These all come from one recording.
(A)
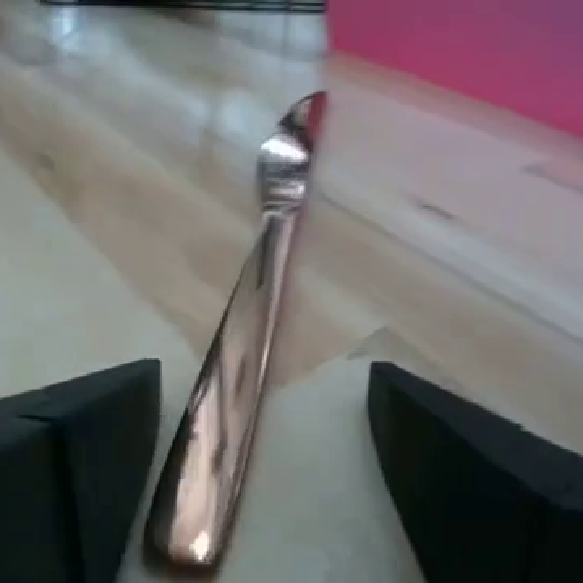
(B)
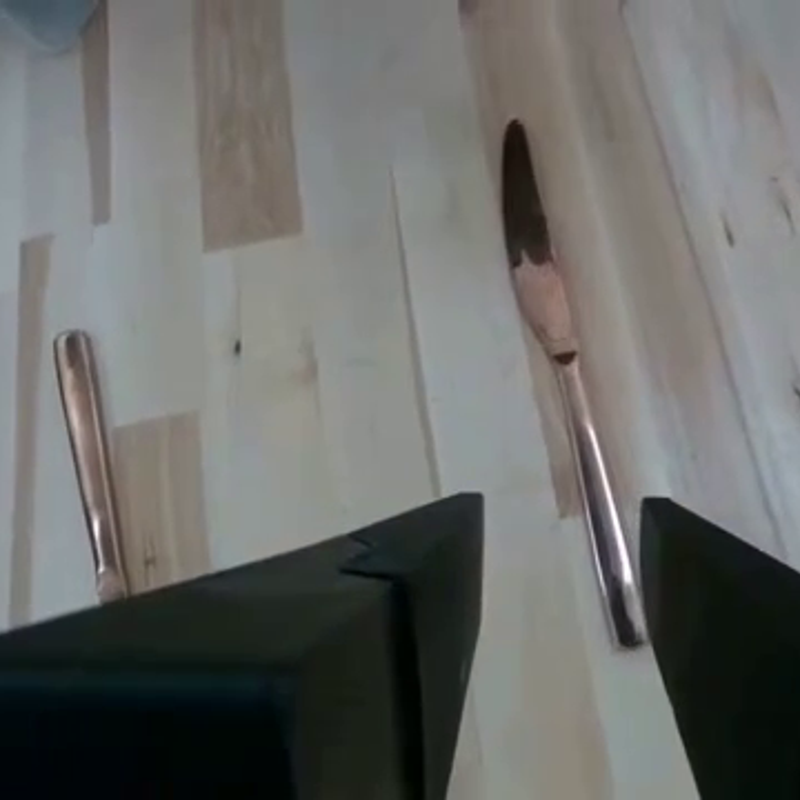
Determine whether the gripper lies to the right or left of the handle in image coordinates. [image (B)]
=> left
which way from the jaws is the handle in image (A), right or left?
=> left
